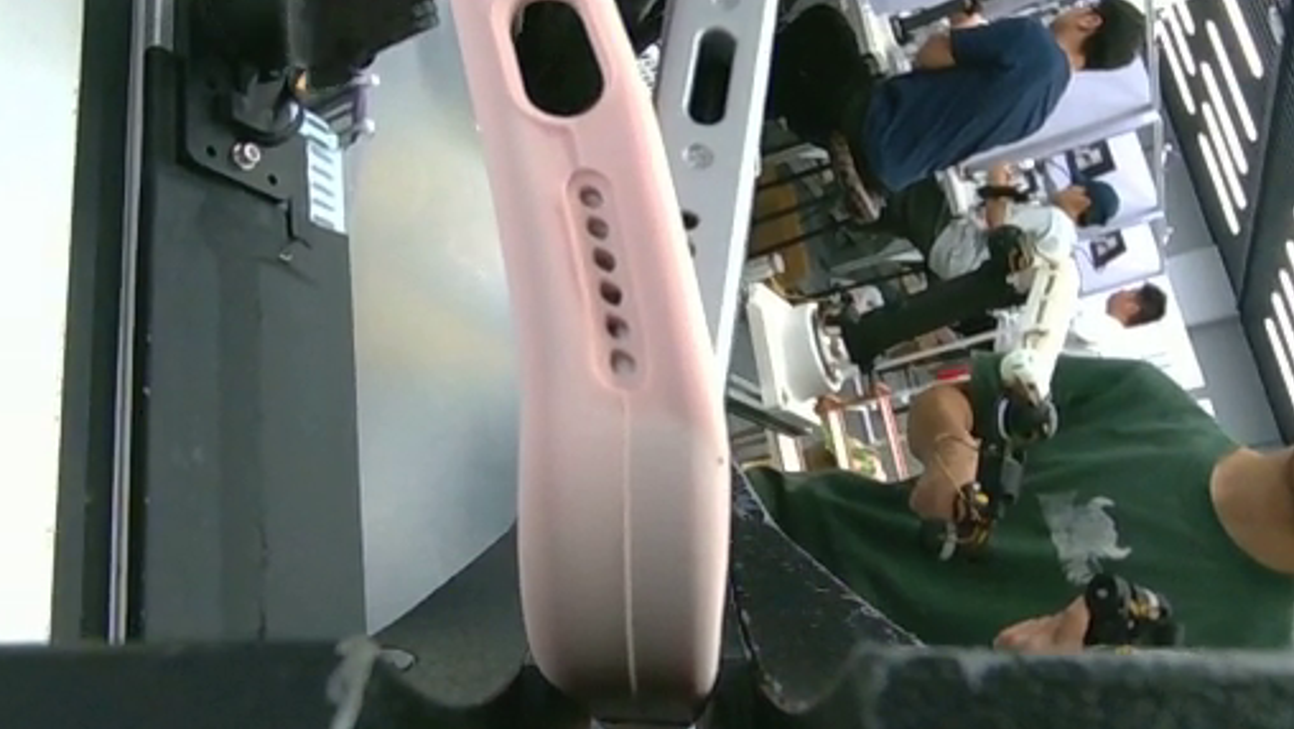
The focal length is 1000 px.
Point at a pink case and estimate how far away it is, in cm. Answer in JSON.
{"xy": [627, 454], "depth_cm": 6.4}
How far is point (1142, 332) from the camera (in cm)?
486.0
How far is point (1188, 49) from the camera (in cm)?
480.7
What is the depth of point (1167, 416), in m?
1.183
